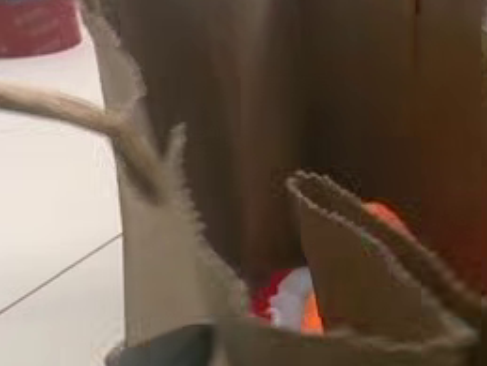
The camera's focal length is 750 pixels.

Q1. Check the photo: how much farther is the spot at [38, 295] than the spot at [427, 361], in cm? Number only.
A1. 30.7

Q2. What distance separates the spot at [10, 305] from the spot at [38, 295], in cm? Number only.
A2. 1.4

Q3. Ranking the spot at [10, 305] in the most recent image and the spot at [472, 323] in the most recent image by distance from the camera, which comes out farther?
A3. spot at [10, 305] in the most recent image

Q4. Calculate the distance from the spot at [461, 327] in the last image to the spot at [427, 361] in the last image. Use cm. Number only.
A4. 0.5

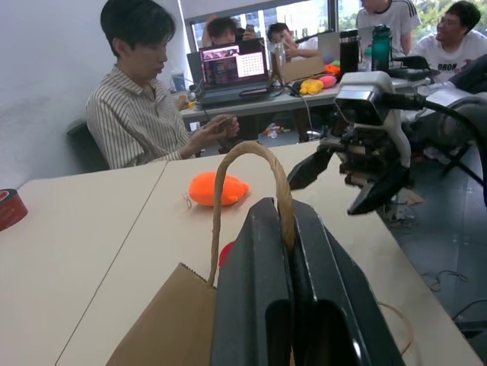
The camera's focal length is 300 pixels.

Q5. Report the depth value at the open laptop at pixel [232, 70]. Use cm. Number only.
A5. 132.6

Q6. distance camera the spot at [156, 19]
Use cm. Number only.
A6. 82.9

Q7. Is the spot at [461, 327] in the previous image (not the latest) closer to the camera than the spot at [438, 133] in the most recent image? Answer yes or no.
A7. Yes

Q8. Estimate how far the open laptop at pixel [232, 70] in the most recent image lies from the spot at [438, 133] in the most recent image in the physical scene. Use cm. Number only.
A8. 113.8

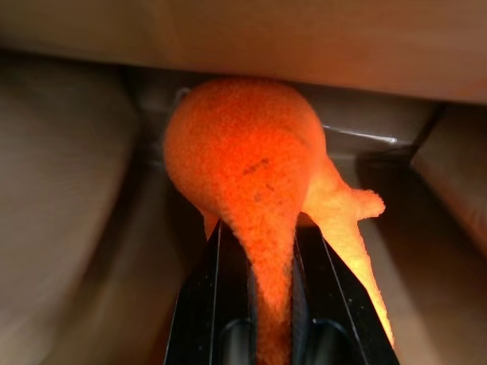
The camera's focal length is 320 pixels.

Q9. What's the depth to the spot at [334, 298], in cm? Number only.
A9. 6.4

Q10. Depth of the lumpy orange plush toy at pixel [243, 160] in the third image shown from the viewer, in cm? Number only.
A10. 7.7

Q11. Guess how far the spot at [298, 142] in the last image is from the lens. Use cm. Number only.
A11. 8.3

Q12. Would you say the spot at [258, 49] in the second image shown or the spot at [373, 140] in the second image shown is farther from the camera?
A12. spot at [258, 49] in the second image shown

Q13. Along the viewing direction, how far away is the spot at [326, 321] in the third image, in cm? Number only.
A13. 6.1

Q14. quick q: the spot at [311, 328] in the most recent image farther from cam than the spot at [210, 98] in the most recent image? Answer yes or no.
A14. No

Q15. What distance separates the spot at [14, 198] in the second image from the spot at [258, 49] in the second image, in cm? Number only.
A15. 102.9

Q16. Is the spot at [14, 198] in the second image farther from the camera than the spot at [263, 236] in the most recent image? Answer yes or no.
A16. Yes

